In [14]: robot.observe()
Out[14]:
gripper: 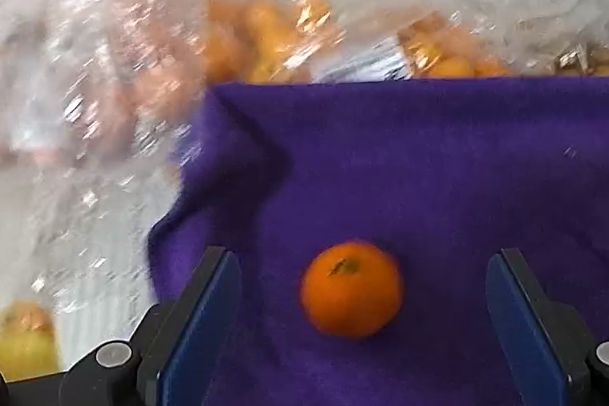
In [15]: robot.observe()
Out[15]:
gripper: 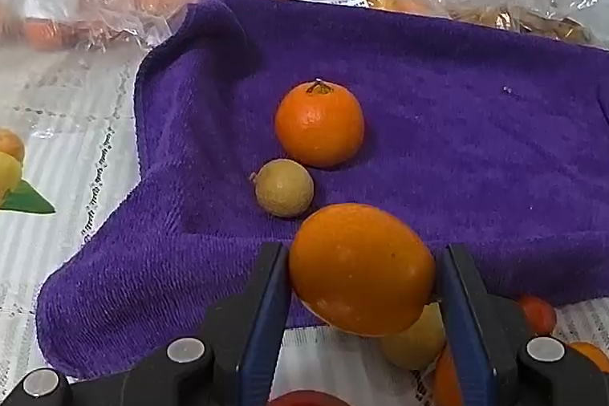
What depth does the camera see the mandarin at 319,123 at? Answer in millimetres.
About 221 millimetres.
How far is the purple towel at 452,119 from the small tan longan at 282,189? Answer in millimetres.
About 140 millimetres.
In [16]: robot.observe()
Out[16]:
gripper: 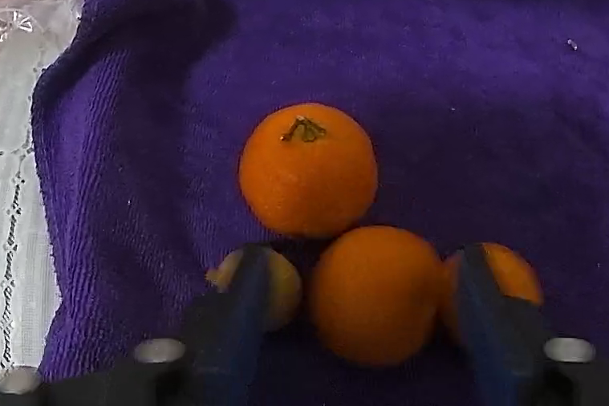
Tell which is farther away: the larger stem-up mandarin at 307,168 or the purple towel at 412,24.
The purple towel.
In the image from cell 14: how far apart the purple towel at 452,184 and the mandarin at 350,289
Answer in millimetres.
About 102 millimetres.
